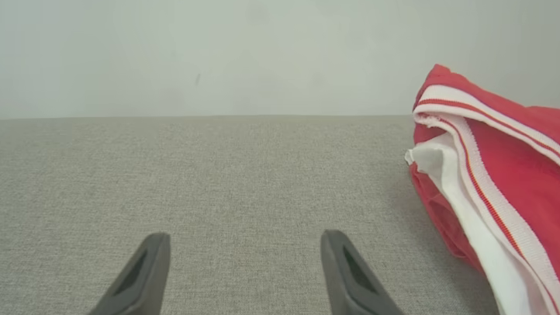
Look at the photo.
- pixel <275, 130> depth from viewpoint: 0.37 meters
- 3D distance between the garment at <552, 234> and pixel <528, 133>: 0.05 meters
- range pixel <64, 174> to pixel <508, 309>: 0.30 meters
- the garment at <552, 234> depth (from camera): 0.18 meters
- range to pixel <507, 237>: 0.18 meters
